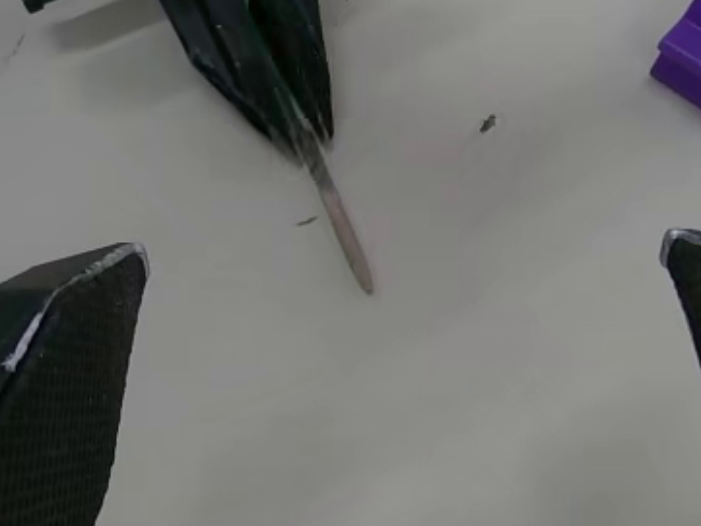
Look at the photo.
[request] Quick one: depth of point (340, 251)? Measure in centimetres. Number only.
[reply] 20.7
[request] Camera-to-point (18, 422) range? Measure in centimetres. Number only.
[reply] 6.4
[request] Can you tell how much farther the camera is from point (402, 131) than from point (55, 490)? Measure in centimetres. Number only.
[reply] 15.1
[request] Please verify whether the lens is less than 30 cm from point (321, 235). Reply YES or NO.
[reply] YES
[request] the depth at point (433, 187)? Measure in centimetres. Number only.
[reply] 21.5
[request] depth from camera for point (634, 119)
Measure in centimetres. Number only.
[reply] 22.5
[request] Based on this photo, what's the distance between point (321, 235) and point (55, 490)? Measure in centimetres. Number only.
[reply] 14.2
